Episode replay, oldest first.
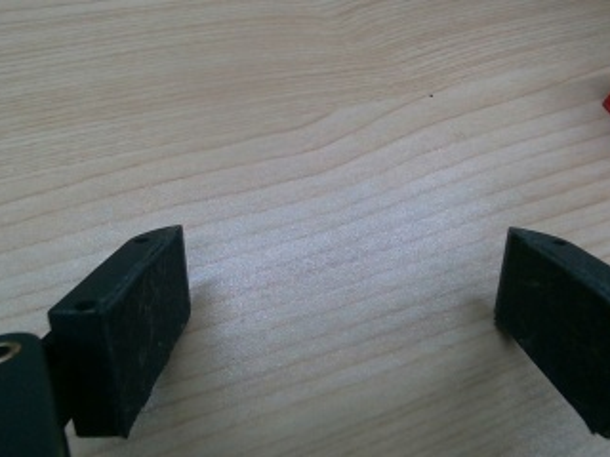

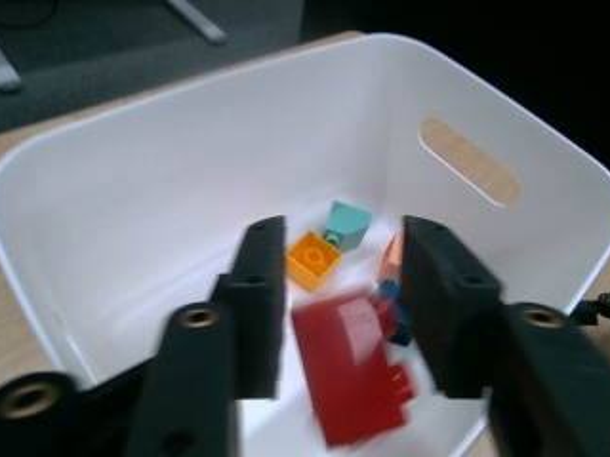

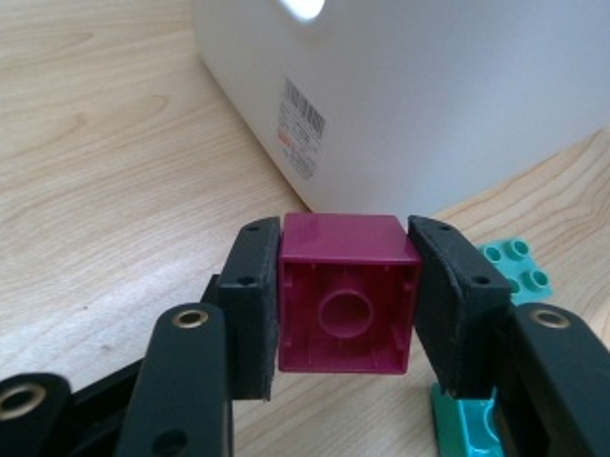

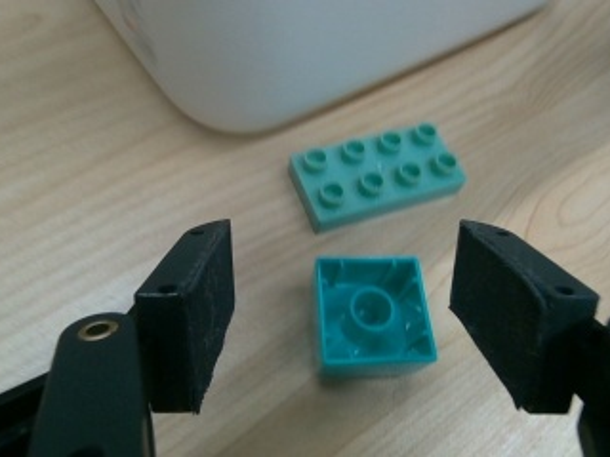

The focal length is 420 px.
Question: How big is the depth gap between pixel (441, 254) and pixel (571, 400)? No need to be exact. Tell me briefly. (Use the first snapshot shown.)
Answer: 4 centimetres, approximately.

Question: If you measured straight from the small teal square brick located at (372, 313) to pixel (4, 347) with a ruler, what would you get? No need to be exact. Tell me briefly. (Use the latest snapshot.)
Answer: 11 centimetres

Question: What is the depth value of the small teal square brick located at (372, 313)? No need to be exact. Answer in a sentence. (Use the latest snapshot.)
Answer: I'd say 12 centimetres.

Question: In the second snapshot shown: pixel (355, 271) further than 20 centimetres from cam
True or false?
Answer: true

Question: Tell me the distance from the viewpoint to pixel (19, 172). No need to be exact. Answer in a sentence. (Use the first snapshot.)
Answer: I'd say 12 centimetres.

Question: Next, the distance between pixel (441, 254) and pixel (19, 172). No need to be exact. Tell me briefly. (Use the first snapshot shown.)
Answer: roughly 12 centimetres

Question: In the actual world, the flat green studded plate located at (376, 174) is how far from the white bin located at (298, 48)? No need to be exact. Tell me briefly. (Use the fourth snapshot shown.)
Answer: Approximately 5 centimetres.

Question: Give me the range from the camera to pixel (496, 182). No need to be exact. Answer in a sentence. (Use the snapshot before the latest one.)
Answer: That's 22 centimetres.

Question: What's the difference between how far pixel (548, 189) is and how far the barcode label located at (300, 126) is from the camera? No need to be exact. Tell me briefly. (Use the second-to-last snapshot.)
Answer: 8 centimetres more distance.

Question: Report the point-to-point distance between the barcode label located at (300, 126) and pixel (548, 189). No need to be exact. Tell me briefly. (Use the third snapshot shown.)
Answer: ~16 centimetres

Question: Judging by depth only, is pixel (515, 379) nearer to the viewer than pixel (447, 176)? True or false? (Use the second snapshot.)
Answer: true

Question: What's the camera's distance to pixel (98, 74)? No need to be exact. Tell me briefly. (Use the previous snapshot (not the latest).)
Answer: About 22 centimetres from the camera.

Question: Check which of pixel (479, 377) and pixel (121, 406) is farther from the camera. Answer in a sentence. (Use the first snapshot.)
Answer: Pixel (479, 377) is further away.

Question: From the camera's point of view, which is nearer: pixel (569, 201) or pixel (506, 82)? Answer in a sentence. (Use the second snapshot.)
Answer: Pixel (569, 201) is nearer.

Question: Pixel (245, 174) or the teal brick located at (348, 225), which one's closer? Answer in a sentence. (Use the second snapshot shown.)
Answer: That would be pixel (245, 174).

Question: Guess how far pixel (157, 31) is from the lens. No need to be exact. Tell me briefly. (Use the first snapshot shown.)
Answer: Roughly 15 centimetres.

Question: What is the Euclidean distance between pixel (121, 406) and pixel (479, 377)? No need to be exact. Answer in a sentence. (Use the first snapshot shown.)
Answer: The distance is about 8 centimetres.

